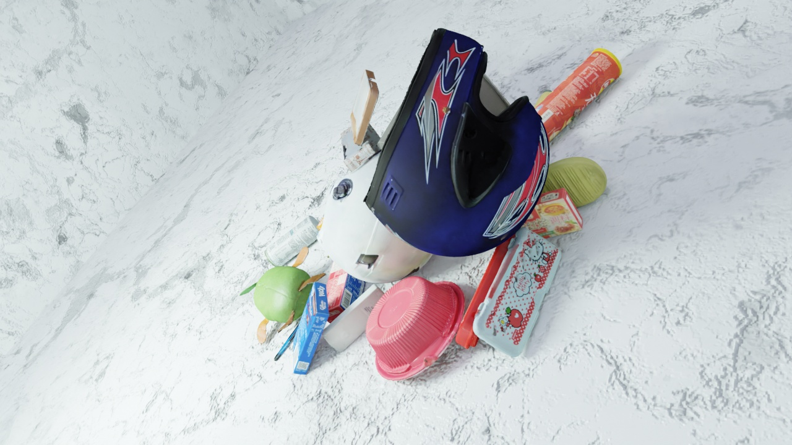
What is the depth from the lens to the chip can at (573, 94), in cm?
109.6
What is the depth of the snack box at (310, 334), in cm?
104.6
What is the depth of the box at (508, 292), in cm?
85.5
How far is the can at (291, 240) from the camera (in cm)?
138.8
